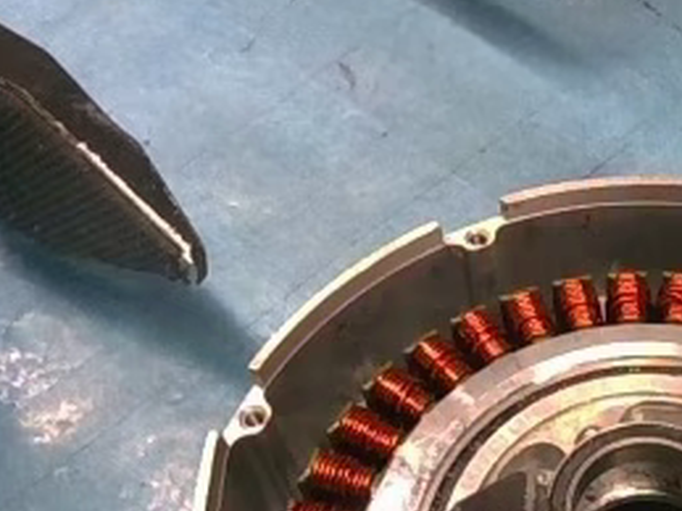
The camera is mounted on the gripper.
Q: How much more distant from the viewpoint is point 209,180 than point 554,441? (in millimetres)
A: 77 mm more distance.
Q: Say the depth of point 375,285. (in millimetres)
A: Looks like 123 mm.
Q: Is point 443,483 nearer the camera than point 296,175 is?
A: yes
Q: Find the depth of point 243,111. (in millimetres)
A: Somewhere near 203 mm.
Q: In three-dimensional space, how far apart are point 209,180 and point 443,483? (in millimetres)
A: Roughly 93 mm in a straight line.
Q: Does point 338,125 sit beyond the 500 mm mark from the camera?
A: no
